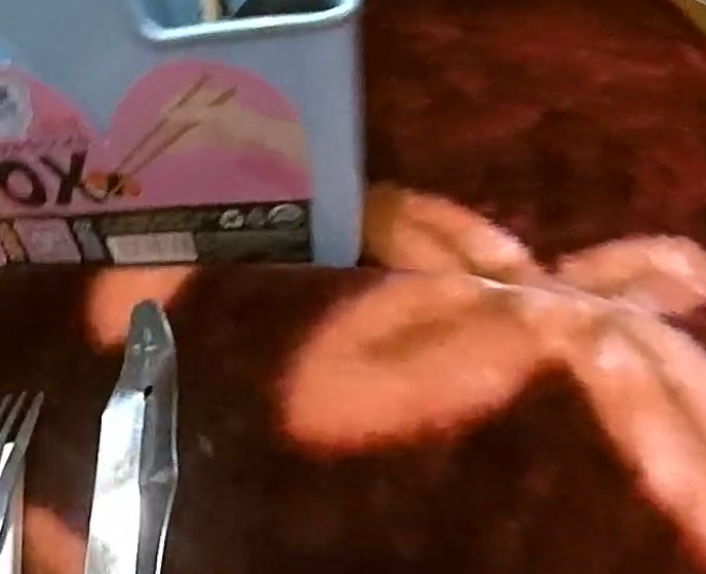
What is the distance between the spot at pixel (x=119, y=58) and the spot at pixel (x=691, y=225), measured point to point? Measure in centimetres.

19.4

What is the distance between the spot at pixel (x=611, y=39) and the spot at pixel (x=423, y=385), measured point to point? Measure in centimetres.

22.8

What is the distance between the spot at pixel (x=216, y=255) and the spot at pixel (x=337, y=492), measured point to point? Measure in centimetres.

8.3

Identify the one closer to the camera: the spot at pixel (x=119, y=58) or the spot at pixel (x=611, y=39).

spot at pixel (x=119, y=58)

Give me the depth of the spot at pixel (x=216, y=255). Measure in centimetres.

18.6

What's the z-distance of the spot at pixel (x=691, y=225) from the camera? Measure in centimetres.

21.2

